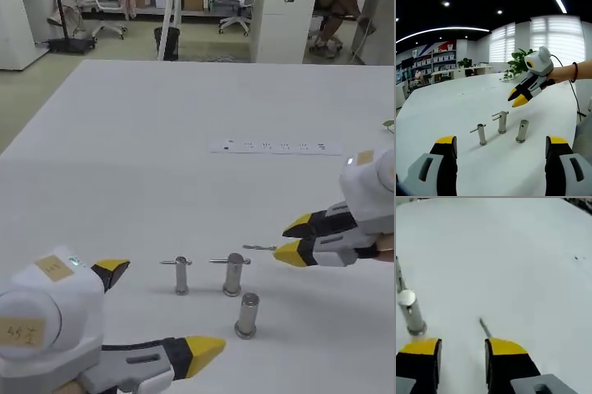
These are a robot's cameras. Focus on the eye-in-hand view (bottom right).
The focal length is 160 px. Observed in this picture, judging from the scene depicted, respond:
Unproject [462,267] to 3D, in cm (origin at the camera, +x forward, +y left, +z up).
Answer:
(26.6, 5.2, 4.9)

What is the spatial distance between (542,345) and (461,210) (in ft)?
1.38

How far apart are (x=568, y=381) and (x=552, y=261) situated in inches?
9.52

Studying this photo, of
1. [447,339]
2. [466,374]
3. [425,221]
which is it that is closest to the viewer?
[466,374]

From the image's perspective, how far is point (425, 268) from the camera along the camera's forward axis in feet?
0.81

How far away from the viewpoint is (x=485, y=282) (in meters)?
0.25

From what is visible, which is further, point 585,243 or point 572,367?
point 585,243

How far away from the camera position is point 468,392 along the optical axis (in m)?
0.15

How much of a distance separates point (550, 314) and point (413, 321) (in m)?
0.19

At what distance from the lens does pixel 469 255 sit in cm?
28.9

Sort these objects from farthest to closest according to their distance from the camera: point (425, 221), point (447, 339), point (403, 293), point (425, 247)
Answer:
point (425, 221) > point (425, 247) > point (447, 339) > point (403, 293)

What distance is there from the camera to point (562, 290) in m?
0.28

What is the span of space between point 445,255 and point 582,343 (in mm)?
281

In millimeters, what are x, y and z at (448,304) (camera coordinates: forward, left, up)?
(214, 62, -12)

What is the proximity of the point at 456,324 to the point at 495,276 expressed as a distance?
110mm

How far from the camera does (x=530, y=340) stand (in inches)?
8.07

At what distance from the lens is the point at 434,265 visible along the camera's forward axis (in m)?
0.26

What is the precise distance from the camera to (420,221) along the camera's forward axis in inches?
13.56

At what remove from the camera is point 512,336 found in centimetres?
20.5

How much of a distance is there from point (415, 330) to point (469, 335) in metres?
0.07

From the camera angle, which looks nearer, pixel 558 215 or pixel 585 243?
pixel 585 243

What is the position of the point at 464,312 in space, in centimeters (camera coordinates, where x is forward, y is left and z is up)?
(21.2, 3.9, -2.3)

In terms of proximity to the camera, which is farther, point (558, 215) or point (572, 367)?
point (558, 215)
